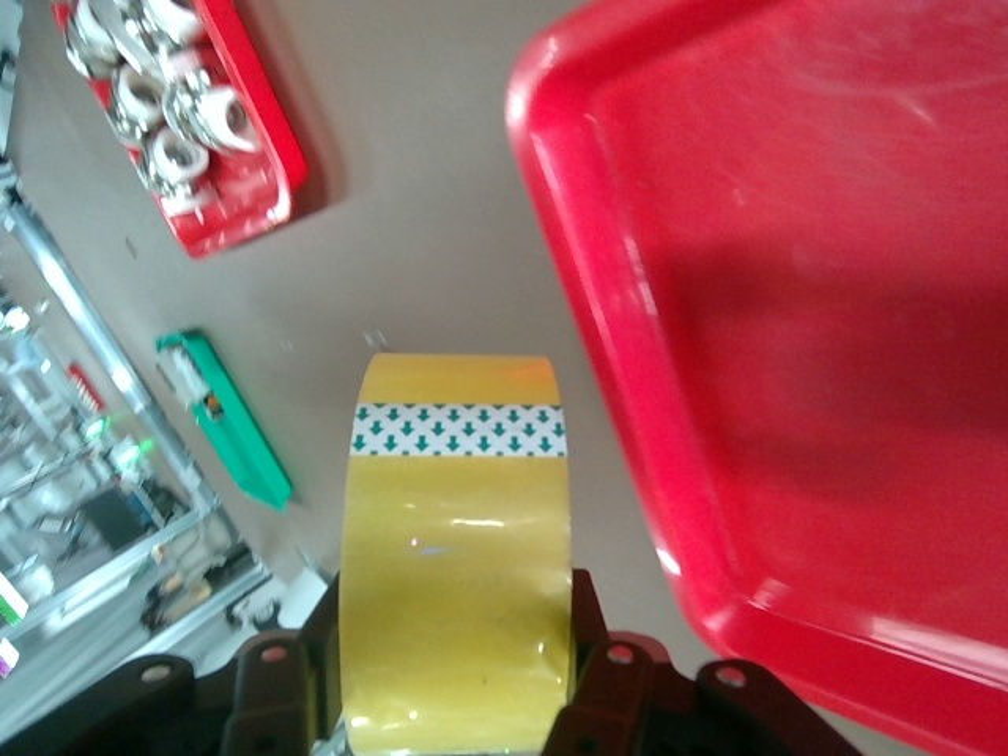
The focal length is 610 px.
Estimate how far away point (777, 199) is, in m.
0.226
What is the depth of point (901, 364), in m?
0.224
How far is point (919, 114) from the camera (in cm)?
18.3
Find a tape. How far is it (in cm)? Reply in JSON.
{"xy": [455, 473], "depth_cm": 13.5}
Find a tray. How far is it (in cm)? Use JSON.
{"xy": [821, 396], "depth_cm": 25.3}
